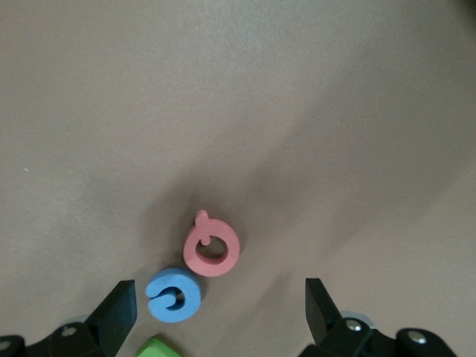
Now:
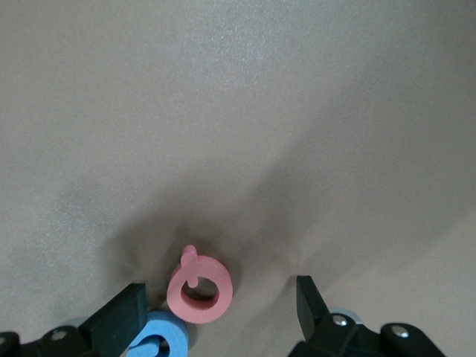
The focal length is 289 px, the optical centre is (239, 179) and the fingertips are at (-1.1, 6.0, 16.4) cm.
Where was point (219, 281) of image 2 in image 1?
[228, 239]
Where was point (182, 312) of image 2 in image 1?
[196, 266]
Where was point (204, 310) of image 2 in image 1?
[215, 265]
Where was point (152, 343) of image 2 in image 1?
[169, 294]
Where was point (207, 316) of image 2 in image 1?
[217, 270]
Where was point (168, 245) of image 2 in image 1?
[183, 210]
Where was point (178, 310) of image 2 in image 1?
[192, 265]
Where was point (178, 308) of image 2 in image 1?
[192, 263]
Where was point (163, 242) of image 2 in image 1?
[179, 208]
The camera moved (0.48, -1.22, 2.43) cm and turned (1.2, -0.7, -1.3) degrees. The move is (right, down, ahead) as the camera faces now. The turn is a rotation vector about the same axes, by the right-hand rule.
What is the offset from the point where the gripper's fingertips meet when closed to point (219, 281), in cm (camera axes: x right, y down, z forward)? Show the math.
Same point in image 1: (228, 239)
Lens distortion: small
Corrected for the turn = (228, 239) rotated by (-1.2, 0.7, 1.3) degrees = (230, 245)
Disparity in y = 245 − 281 = -36 px
Pixels from centre = 245 − 179 = 66 px
Depth = (focal length × move down − pixels from centre × move ahead) / disparity = (289 × (-1.22) − 66 × 2.43) / (-36) = (-352.58 − 160.38) / (-36) = -512.96 / (-36) = 14.2 cm
Right of the camera = (x − centre x) × depth / focal length = (219 − 239) × 14.2 / 289 = -1.0 cm
Down from the camera = (y − centre y) × depth / focal length = (281 − 179) × 14.2 / 289 = 5.0 cm
From the fingertips = (right, down, depth) − fingertips = (-1.0, 5.0, 14.2) − (-1.1, 6.0, 16.4) = (0.1, -1.0, -2.2) cm
Would closing now pinch that exact spot? maybe
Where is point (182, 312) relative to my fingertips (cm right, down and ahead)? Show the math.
Same point in image 1: (196, 266)
Lens distortion: small
Corrected for the turn = (196, 266) rotated by (-1.2, 0.7, 1.3) degrees = (197, 272)
Disparity in y = 272 − 312 = -40 px
Pixels from centre = 272 − 179 = 93 px
Depth = (focal length × move down − pixels from centre × move ahead) / disparity = (289 × (-1.22) − 93 × 2.43) / (-40) = (-352.58 − 225.99) / (-40) = -578.57 / (-40) = 14.5 cm
Right of the camera = (x − centre x) × depth / focal length = (182 − 239) × 14.5 / 289 = -2.9 cm
Down from the camera = (y − centre y) × depth / focal length = (312 − 179) × 14.5 / 289 = 6.7 cm
From the fingertips = (right, down, depth) − fingertips = (-2.9, 6.7, 14.5) − (-1.1, 6.0, 16.4) = (-1.8, 0.7, -1.9) cm
Would closing now pinch that exact spot? yes
